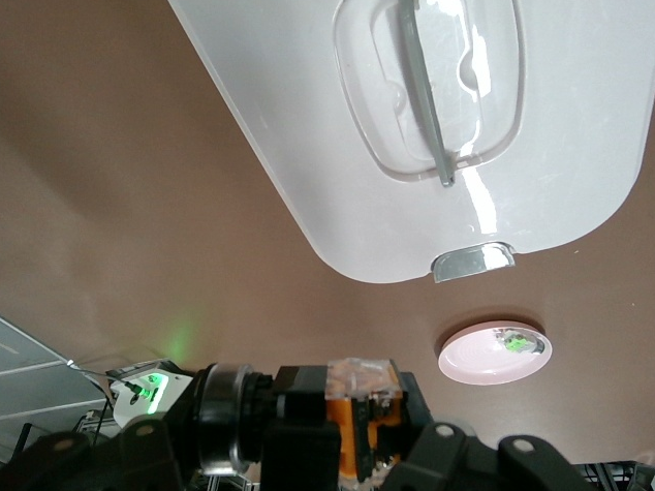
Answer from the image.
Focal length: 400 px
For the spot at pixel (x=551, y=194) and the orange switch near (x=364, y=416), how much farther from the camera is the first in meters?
Roughly 0.157m
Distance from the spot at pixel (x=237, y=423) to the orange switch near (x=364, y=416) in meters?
Roughly 0.038m
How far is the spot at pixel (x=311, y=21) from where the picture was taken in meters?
Roughly 0.206m
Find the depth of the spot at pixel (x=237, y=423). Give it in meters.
Roughly 0.119m
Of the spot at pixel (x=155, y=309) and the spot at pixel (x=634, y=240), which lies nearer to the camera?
The spot at pixel (x=634, y=240)
